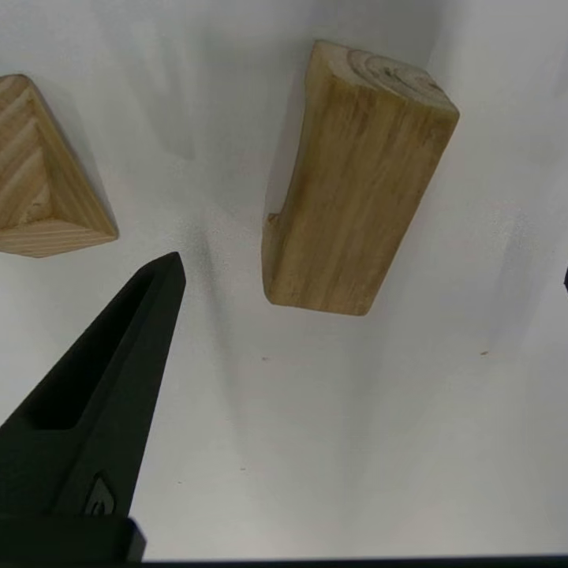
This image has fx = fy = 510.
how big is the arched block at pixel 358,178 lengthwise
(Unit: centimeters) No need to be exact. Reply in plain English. I'd put the arched block at pixel 358,178 at 7 centimeters.
